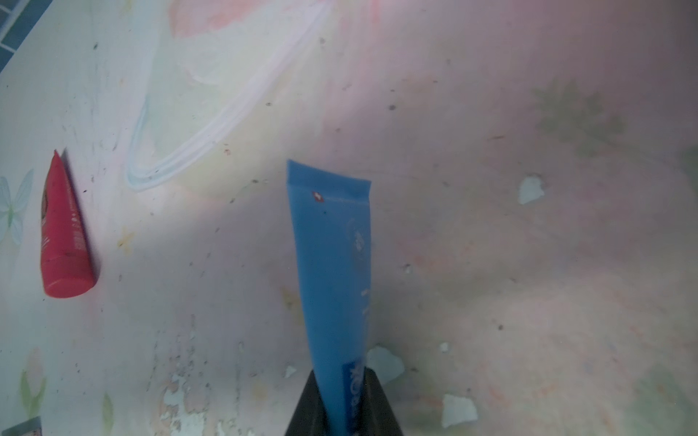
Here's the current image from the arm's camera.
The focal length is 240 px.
I'm trying to figure out if the point at column 315, row 71 or the point at column 92, row 143 is closer to the camera. Which?
Answer: The point at column 315, row 71 is closest.
Which is at less depth: the point at column 275, row 337 or the point at column 498, row 125?
Answer: The closer one is the point at column 498, row 125.
Between the point at column 244, row 79 and the point at column 104, row 42, what's closest to the camera?
Answer: The point at column 244, row 79 is closer to the camera.
What's the straight distance from the point at column 92, row 143 over to the point at column 498, row 125?
Answer: Roughly 34.5 centimeters.
Estimate how far from the lens the point at column 96, row 40 is.
Answer: I'd say 25.3 centimeters.
How far would I have to move to get from the point at column 104, row 42 to the point at column 315, row 71 in a straight line?
Answer: 25.8 centimeters
